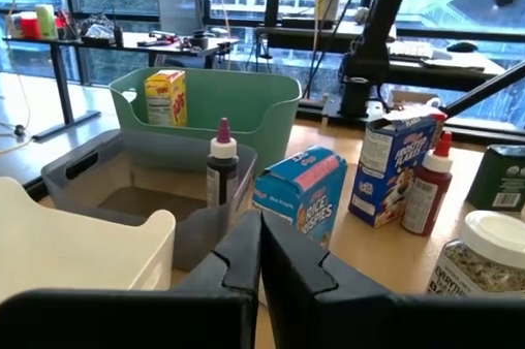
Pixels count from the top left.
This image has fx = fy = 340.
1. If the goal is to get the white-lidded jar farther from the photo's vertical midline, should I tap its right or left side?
left
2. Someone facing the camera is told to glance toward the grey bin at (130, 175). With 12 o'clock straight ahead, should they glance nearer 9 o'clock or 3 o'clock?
3 o'clock
